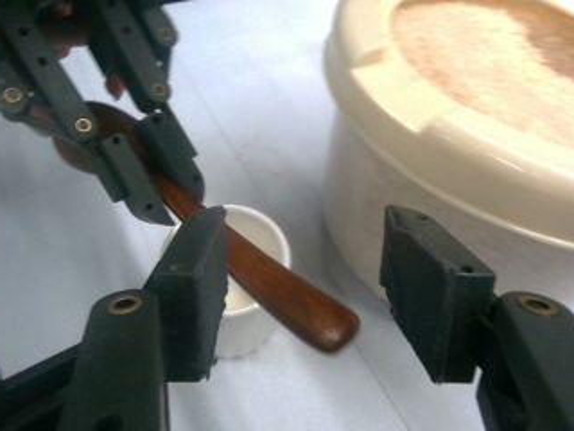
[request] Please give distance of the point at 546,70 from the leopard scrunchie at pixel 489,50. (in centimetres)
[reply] No leopard scrunchie in view
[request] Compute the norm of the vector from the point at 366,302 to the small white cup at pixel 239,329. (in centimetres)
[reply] 10.2
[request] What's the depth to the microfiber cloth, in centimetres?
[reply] Not in frame
